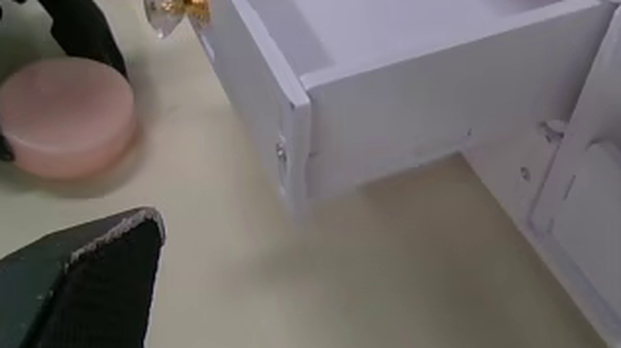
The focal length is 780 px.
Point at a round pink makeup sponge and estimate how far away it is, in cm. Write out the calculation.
Pixel: (65, 113)
Opposite edges: (0, 128), (134, 108)
Size in the image = sqrt((134 - 0)^2 + (128 - 108)^2) = 135 px
Physical size: about 5.1 cm
Depth = focal length * physical size / size in the image = 780 * 5.1 / 135 = 29.5 cm
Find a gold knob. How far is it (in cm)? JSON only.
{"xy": [169, 8], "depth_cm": 23.7}
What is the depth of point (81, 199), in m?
0.29
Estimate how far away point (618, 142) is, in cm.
24.4
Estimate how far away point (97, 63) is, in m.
0.33
